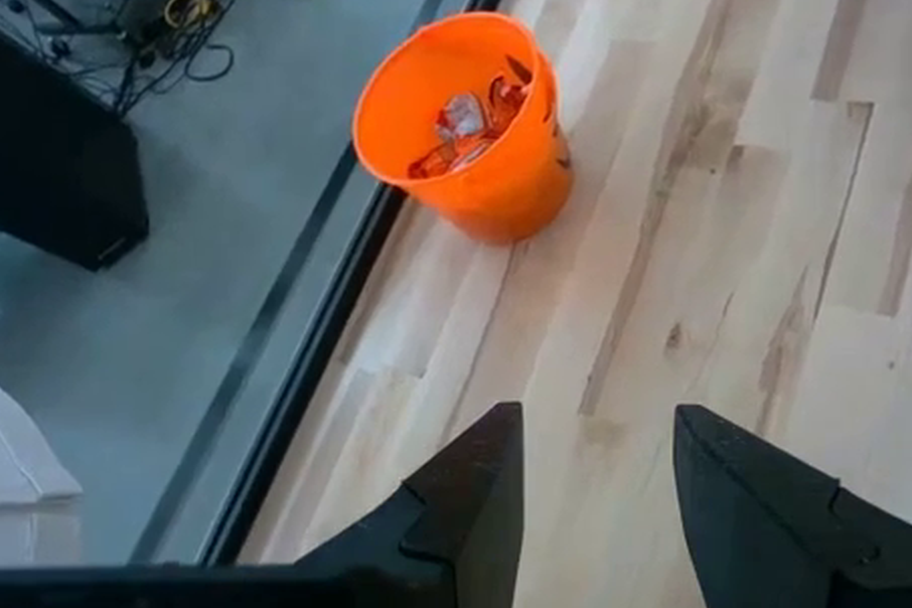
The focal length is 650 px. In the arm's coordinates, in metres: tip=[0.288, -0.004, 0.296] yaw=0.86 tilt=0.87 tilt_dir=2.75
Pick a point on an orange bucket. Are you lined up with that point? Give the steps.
Orange bucket: at (502, 194)
Going straight down, the gripper lands at: (748, 580)
Gap right in the image ≈ -0.127 m
Gap up in the image ≈ 0.250 m
Image right, in the arm's axes = (cos(yaw), sin(yaw)) = (cos(0.86), sin(0.86)) = (0.652, 0.758)
Image up, in the arm's axes = (-sin(yaw), cos(yaw)) = (-0.758, 0.652)
Move = gap right × image right + gap up × image up = -0.127 × (0.652, 0.758) + 0.250 × (-0.758, 0.652) = (-0.272, 0.067) m
Goal = tip + move = (0.288, -0.004) + (-0.272, 0.067) = (0.016, 0.063) m
Distance to move = √((-0.272)² + 0.067²) = 0.280 m
Lined up (within 0.02 m)? 0.280 ≥ 0.02, so no
